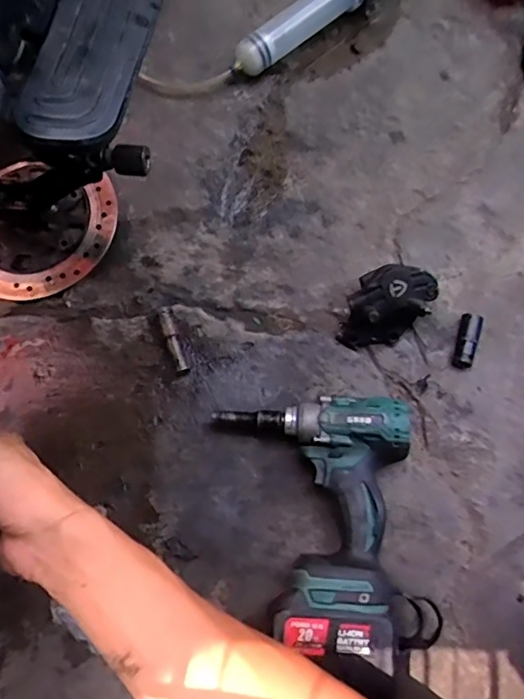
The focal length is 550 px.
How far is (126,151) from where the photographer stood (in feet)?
1.742

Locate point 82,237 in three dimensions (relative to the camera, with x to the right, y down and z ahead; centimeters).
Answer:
(-21.9, -13.7, 66.9)

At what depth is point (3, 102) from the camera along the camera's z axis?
1.135 feet

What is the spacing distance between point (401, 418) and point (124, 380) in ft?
1.008

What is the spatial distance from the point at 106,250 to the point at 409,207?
0.375m

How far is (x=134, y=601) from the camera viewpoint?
1.074ft

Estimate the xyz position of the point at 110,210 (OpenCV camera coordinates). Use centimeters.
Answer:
(-18.7, -17.1, 67.6)

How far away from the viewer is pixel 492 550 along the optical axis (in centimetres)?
55.5

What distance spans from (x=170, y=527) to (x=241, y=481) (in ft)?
0.289

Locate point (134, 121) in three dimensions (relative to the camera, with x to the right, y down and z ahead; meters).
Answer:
(-0.169, -0.301, 0.724)

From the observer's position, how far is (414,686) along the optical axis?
1.703 feet

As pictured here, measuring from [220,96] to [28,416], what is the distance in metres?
0.470

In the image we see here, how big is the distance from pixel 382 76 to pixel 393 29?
87 millimetres

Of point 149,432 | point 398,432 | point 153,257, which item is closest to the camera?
point 398,432

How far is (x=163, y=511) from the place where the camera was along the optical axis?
1.925 feet

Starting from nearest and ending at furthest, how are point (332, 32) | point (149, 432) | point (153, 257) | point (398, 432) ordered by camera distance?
point (398, 432) → point (149, 432) → point (153, 257) → point (332, 32)

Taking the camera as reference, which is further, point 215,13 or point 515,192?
point 215,13

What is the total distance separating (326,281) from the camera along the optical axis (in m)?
0.651

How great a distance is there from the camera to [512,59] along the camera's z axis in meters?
0.706

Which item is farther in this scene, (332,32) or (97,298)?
(332,32)

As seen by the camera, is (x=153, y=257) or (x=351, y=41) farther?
(x=351, y=41)

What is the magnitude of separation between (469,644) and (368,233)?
45.3cm

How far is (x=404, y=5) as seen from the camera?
2.460ft
